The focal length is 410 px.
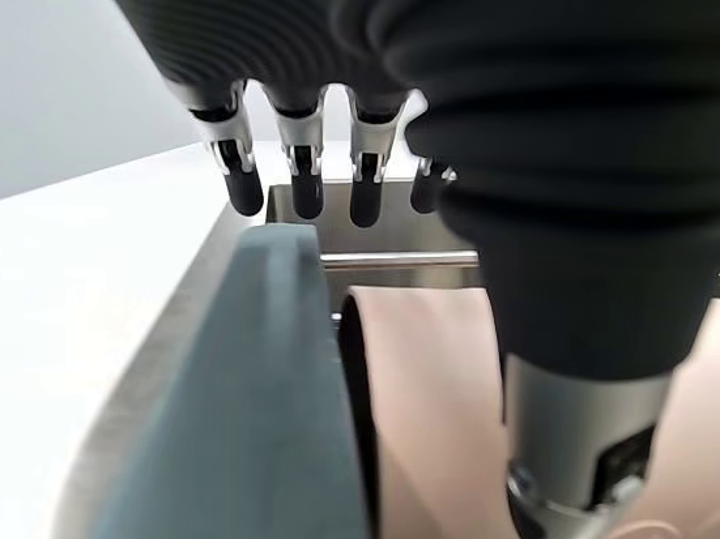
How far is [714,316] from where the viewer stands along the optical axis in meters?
0.14

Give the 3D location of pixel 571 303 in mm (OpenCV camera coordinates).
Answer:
(30, 5, 57)

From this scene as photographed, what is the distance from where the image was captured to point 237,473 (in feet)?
0.24

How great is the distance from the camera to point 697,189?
0.155ft

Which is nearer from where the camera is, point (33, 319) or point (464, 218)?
point (464, 218)

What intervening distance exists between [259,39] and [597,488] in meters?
0.10

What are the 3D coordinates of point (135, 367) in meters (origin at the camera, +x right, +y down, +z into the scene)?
(-0.067, 0.030, 0.123)

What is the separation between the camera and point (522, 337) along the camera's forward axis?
2.56 inches

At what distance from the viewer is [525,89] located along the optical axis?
5.2 cm

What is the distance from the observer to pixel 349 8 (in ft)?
0.21

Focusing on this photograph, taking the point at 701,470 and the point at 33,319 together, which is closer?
the point at 701,470

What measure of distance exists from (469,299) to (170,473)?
0.356ft

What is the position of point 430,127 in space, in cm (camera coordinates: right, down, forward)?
(1.1, -2.1, 6.3)

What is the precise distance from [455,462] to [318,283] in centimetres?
6.8

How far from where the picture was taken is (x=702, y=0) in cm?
4.1

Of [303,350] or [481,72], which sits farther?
[303,350]

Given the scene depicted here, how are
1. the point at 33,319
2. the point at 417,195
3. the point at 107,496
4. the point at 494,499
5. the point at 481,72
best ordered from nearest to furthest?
1. the point at 481,72
2. the point at 107,496
3. the point at 494,499
4. the point at 33,319
5. the point at 417,195

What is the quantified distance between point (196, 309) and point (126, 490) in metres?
0.09

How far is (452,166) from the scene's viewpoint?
2.51 inches

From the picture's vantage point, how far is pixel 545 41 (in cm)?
4.8

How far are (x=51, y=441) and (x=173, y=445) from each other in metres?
0.04

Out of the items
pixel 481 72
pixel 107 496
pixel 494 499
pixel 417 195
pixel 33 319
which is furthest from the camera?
pixel 417 195

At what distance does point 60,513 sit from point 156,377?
0.140 feet
